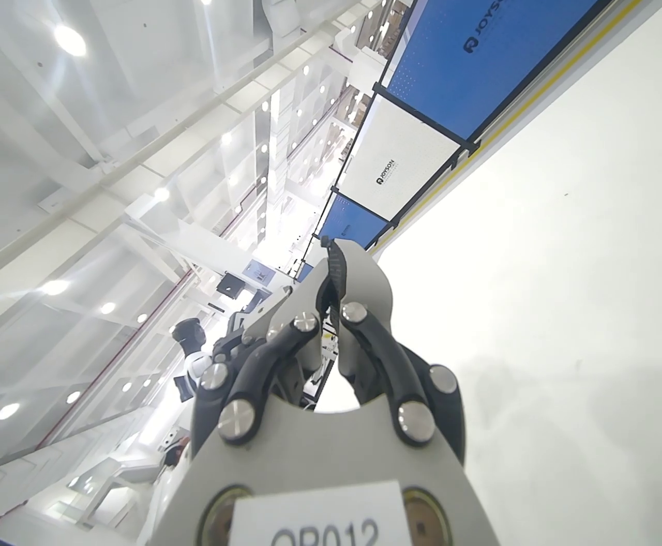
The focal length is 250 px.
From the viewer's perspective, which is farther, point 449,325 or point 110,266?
point 110,266

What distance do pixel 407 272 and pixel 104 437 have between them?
29.214ft

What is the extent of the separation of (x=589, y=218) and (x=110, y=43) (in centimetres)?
646.6

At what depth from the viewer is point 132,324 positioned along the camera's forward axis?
6.13 metres

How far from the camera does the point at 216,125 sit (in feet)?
17.27

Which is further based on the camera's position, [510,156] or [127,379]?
[127,379]

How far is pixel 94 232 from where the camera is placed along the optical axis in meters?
3.90

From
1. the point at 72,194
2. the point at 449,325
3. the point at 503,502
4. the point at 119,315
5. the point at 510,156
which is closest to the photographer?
the point at 503,502

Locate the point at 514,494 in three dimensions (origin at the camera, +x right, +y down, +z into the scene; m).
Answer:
(0.119, 0.156, 0.153)

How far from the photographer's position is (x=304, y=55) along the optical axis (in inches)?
255.37

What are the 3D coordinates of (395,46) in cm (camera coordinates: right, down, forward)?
(45.3, -162.8, 175.8)

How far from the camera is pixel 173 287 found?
6.78 metres

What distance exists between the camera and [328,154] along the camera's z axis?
771.7cm

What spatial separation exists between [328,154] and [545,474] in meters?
8.42

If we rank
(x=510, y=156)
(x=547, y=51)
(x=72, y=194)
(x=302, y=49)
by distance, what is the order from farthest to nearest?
(x=302, y=49) → (x=72, y=194) → (x=547, y=51) → (x=510, y=156)

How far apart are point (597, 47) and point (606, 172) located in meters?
1.81

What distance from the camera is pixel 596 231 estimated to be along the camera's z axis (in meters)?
0.20

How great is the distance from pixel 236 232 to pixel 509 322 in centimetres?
819.5

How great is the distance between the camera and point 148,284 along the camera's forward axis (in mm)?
6121

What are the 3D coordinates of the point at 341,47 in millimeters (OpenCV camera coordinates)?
(172, -6648, 7211)

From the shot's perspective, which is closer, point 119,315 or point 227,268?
point 227,268

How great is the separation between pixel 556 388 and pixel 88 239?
569.7 cm

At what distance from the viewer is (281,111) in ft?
22.11
